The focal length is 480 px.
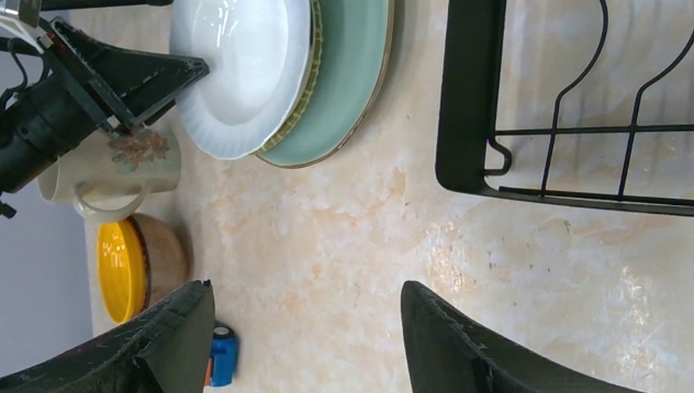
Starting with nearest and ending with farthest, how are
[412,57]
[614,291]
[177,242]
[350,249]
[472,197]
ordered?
[614,291] → [472,197] → [412,57] → [350,249] → [177,242]

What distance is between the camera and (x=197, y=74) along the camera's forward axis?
41.2 cm

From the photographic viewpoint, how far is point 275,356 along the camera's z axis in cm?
45.0

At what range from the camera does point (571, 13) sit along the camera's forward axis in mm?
268

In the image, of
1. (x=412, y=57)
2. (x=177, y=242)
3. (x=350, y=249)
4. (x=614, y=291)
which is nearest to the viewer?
(x=614, y=291)

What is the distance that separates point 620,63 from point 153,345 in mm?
259

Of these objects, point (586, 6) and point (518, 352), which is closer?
point (518, 352)

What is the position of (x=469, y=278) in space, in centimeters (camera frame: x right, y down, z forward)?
(7.9, 5.3, 31.2)

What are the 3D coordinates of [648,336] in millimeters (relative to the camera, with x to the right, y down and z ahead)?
(153, 71, 245)

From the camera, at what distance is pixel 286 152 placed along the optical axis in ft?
1.289

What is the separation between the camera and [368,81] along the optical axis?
13.21 inches

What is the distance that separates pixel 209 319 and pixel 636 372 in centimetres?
22.7

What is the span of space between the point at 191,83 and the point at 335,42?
14.4 cm

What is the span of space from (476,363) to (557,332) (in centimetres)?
22.1

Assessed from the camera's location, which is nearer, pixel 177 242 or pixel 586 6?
pixel 586 6

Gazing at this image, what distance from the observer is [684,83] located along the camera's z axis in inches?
9.25

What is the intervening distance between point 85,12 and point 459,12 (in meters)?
0.730

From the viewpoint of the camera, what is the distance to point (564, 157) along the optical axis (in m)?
0.271

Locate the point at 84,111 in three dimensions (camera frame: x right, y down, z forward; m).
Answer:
(-0.208, -0.067, 0.365)

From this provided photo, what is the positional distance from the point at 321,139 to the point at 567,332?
8.35 inches

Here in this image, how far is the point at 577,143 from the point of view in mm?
267

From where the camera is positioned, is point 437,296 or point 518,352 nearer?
point 518,352

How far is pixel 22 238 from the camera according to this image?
777 millimetres
